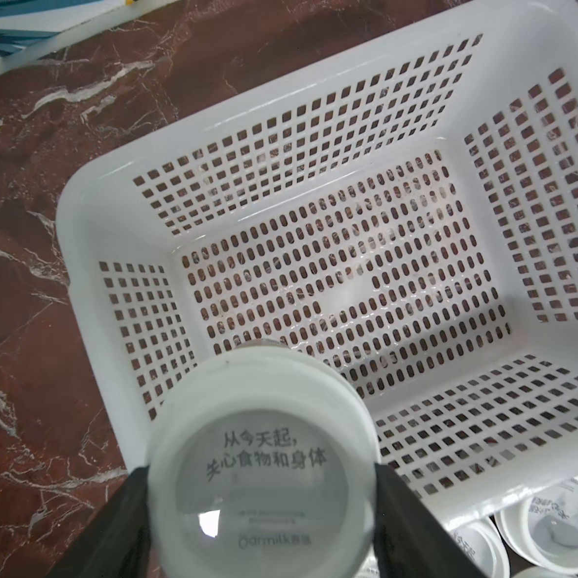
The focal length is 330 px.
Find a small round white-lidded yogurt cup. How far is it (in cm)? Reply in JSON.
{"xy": [560, 527], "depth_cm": 22.9}
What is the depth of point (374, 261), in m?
0.295
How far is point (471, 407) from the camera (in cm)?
24.9
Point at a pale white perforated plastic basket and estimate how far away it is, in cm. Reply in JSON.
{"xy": [416, 211], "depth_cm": 29.8}
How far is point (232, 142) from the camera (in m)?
0.217
